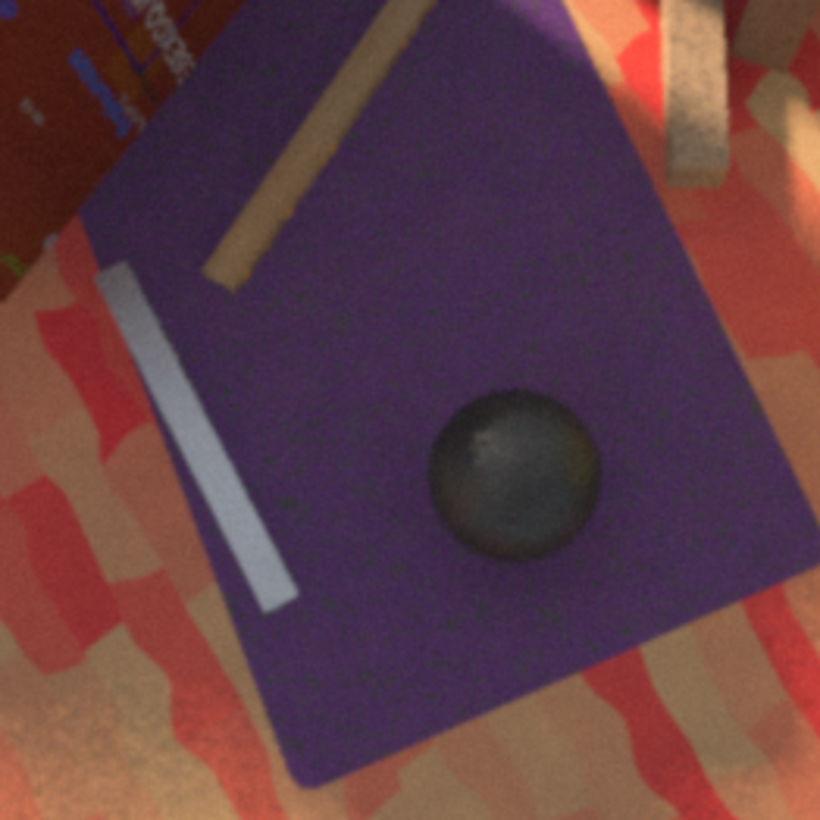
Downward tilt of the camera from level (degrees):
76
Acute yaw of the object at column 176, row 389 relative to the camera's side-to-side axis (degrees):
62
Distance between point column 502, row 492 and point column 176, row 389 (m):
0.134
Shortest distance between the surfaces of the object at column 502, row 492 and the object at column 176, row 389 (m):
0.058
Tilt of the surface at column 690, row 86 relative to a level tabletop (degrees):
0
